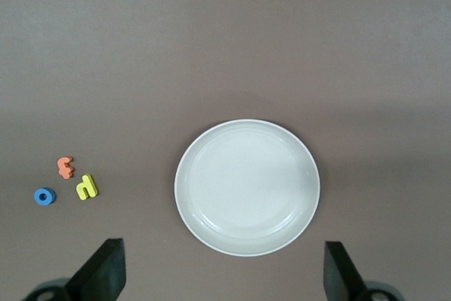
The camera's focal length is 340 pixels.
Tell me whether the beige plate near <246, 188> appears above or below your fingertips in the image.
Above

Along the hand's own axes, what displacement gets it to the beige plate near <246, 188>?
Right 0.9 centimetres, then down 6.6 centimetres, then forward 31.2 centimetres

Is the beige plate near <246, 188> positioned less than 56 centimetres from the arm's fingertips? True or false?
True

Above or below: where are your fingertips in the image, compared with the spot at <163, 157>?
Below

